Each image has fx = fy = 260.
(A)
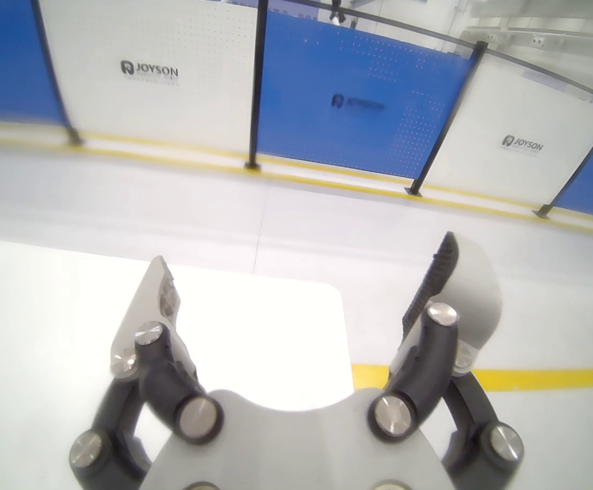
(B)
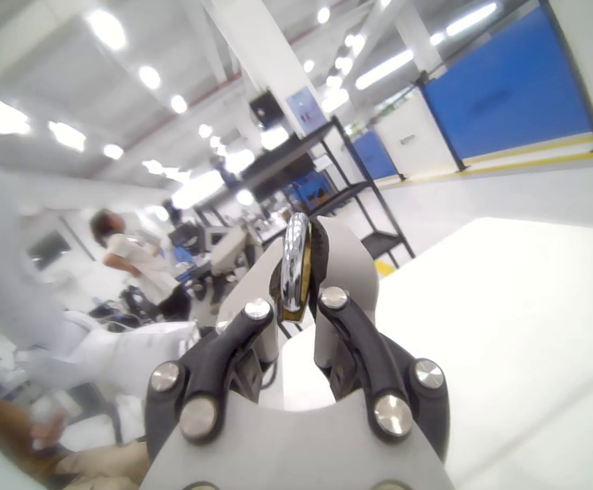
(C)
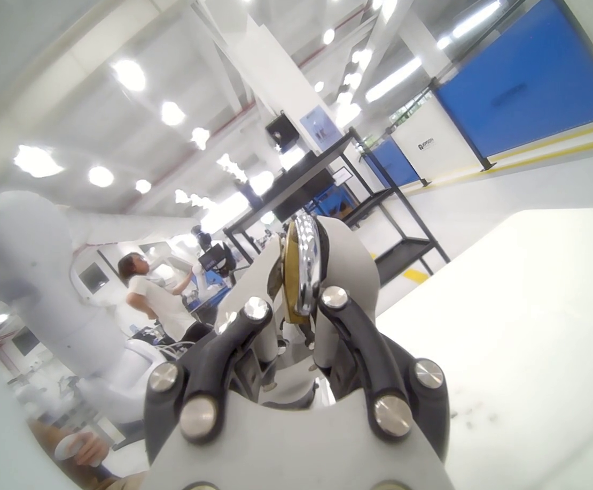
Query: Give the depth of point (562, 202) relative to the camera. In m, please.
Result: I'd say 1.4 m.
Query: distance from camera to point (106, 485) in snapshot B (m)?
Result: 0.6 m.
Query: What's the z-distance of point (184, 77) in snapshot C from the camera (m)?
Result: Depth: 3.2 m.
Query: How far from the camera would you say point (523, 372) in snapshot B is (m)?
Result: Approximately 0.3 m.
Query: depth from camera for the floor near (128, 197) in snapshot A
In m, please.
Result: Maybe 1.6 m.
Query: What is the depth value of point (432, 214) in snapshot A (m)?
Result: Around 1.9 m.
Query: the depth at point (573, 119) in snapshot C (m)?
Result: I'd estimate 1.7 m.
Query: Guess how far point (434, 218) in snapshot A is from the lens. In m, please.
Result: 1.9 m or so.
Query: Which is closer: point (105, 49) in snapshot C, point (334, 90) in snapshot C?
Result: The nearer one is point (105, 49) in snapshot C.
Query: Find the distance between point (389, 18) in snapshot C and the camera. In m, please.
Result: It's roughly 3.7 m from the lens.
